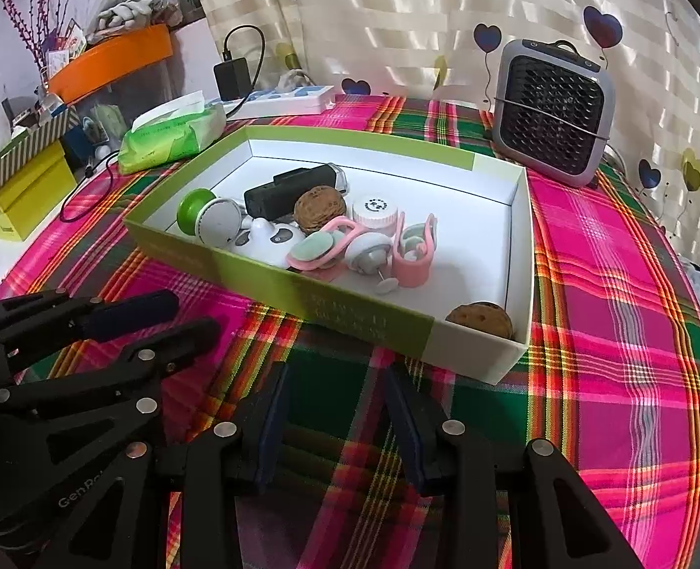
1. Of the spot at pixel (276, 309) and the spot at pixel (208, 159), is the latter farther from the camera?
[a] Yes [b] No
[a]
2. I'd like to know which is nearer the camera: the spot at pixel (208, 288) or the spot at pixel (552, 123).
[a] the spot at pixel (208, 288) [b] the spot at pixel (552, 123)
[a]
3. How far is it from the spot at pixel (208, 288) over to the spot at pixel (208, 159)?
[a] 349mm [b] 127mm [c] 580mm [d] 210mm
[b]
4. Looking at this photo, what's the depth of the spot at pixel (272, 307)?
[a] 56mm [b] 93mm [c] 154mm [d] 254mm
[c]
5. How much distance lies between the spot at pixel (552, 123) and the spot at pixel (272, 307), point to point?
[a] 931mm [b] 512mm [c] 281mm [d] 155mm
[c]
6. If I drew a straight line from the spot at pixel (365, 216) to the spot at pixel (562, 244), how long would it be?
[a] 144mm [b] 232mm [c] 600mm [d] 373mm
[a]
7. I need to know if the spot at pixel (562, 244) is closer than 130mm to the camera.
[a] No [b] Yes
[a]
